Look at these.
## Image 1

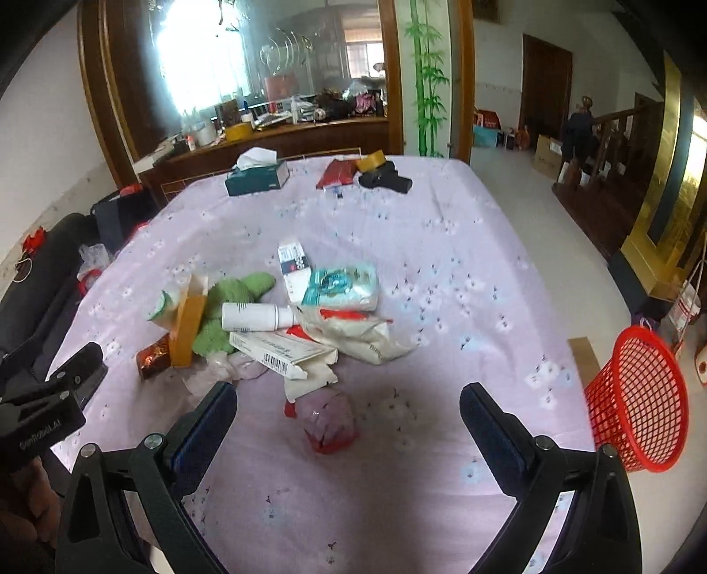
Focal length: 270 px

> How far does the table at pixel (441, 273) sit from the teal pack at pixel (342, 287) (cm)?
about 15.4 centimeters
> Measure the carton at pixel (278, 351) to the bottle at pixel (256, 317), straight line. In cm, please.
about 6.4 centimeters
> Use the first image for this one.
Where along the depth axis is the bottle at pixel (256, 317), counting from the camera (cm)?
about 27.1 centimeters
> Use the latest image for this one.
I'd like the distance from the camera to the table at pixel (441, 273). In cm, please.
about 34.8 centimeters
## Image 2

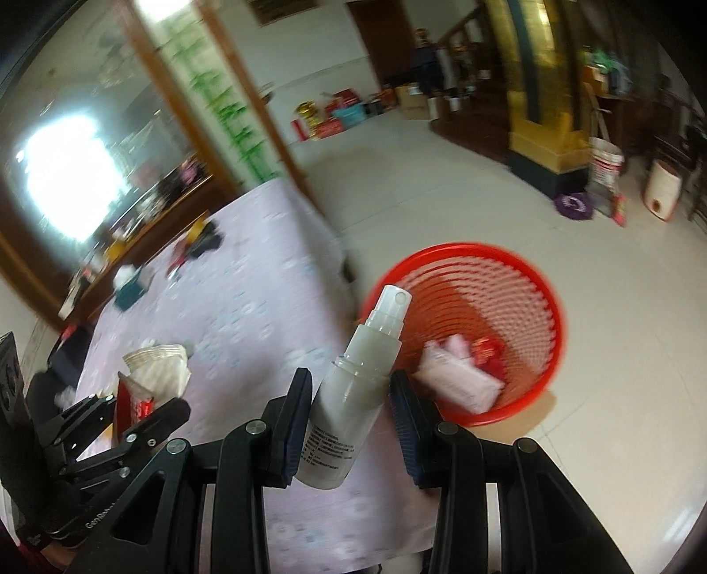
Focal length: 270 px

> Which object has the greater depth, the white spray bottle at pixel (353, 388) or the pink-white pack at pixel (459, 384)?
the pink-white pack
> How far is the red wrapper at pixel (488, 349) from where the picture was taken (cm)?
about 34.7 centimeters
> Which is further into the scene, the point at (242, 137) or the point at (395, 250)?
the point at (395, 250)
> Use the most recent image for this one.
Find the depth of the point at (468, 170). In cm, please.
about 174.0 centimeters
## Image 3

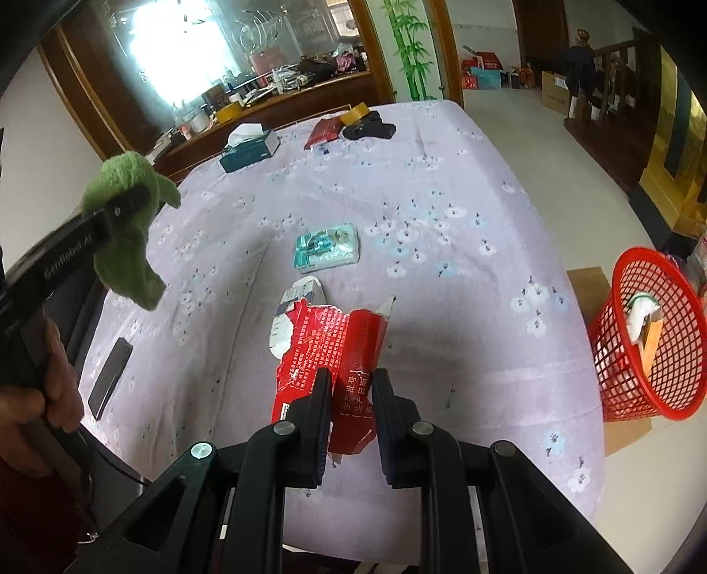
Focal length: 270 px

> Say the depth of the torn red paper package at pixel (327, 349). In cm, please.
about 11.8 centimeters
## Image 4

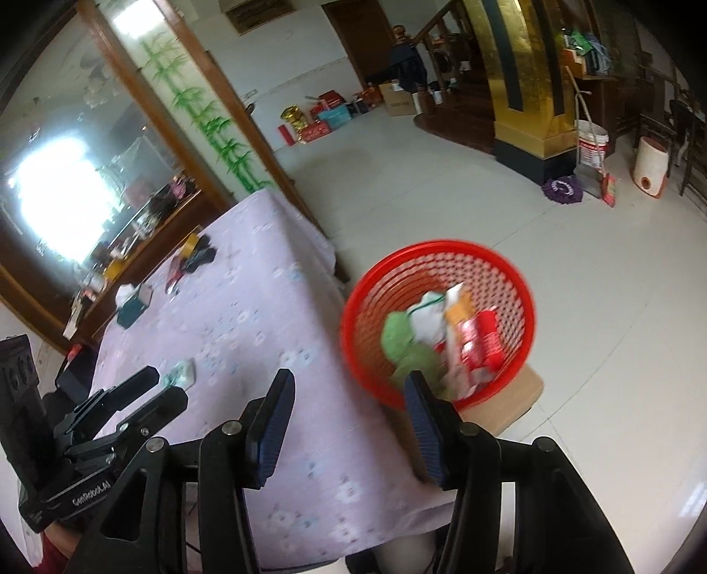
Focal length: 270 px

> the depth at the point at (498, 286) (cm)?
about 28.3 centimeters
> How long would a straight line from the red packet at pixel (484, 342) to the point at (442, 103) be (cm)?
about 295.4 centimeters
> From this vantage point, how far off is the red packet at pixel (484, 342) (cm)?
about 25.7 centimeters
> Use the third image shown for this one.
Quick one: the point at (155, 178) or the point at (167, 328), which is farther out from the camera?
the point at (167, 328)
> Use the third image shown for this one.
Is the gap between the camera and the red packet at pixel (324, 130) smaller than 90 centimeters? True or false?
true
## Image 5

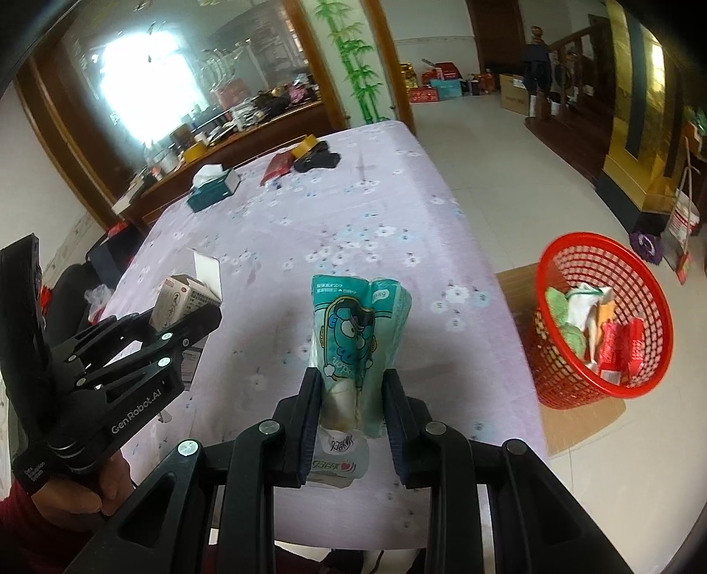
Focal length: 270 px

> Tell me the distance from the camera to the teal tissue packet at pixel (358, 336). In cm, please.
about 11.5 centimeters
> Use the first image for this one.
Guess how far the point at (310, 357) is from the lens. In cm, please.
about 21.8 centimeters
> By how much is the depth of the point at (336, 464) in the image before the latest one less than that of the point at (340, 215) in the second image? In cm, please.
166.5 centimeters
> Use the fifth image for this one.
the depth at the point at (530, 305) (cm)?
about 38.4 centimeters
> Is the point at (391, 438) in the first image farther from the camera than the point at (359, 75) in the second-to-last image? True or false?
false
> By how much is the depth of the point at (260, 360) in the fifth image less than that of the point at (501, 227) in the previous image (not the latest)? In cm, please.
95.3 centimeters
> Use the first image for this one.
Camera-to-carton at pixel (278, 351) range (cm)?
about 22.4 centimeters
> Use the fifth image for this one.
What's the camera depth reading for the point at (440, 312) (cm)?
about 26.7 centimeters
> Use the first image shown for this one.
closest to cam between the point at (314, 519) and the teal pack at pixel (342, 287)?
the point at (314, 519)
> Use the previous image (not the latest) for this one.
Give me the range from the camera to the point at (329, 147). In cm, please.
about 294.0 centimeters
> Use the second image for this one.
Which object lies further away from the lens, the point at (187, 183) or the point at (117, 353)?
the point at (187, 183)
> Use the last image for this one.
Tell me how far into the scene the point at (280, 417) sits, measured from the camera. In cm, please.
about 8.5 centimeters
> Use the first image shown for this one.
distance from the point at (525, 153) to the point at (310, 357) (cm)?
about 446.2 centimeters
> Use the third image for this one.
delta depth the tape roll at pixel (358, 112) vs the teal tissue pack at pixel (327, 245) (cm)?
about 21.1 centimeters
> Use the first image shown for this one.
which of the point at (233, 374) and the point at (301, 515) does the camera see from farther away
the point at (233, 374)
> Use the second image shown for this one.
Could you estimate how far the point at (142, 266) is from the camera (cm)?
about 65.0 centimeters
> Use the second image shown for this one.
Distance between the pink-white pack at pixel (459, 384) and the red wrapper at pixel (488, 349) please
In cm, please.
about 7.3 centimeters
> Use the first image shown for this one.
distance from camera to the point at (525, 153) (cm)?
about 294.6 centimeters
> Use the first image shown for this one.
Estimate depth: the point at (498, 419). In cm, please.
about 7.8 centimeters
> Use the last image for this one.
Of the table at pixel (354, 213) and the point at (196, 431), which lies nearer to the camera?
the point at (196, 431)
